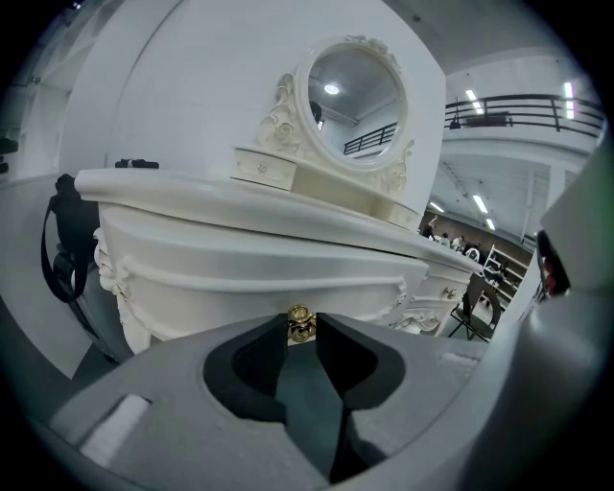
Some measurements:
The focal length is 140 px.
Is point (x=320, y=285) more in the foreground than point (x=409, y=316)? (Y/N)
Y.
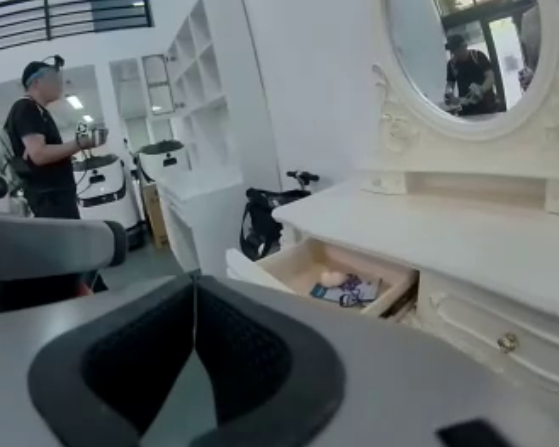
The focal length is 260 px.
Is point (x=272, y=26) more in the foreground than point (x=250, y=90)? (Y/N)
Y.
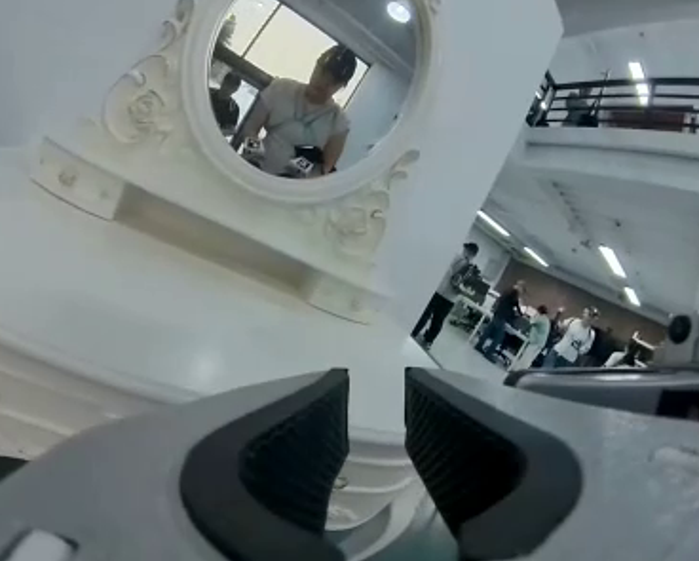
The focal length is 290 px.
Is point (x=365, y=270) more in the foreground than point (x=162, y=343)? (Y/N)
N.
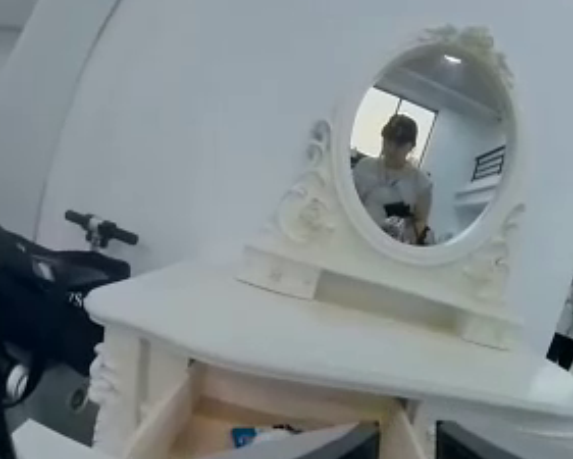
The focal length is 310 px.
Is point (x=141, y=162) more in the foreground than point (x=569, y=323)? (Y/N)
Y.
